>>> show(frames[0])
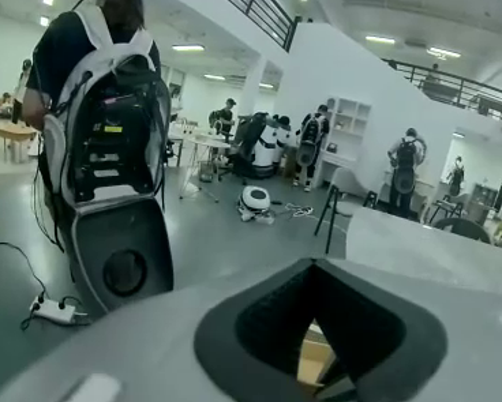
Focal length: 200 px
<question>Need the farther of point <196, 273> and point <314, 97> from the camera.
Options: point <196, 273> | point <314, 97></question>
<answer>point <314, 97></answer>
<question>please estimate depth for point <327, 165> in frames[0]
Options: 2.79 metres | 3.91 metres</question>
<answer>3.91 metres</answer>
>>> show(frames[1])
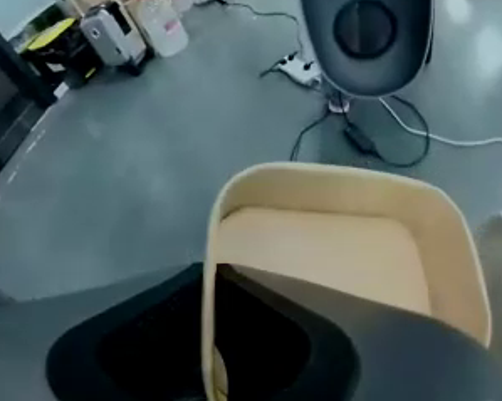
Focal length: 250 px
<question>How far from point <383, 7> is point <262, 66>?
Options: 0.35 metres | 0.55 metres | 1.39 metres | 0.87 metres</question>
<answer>0.87 metres</answer>
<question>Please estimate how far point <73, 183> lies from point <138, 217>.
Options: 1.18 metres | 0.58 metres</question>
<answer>0.58 metres</answer>
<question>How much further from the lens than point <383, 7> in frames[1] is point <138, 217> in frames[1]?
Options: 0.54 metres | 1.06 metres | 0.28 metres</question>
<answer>0.54 metres</answer>
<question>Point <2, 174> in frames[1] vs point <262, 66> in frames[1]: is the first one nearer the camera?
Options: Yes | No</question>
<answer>No</answer>
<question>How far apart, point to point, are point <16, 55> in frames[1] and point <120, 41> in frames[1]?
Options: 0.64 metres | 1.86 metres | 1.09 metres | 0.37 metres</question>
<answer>1.09 metres</answer>
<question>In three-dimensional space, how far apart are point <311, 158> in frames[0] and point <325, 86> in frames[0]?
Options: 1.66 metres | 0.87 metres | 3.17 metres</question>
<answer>1.66 metres</answer>
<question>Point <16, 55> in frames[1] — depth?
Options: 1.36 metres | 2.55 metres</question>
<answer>1.36 metres</answer>
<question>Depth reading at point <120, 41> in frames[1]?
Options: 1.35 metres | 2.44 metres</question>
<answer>1.35 metres</answer>
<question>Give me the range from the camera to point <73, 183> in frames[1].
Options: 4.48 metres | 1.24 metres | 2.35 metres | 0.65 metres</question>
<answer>1.24 metres</answer>
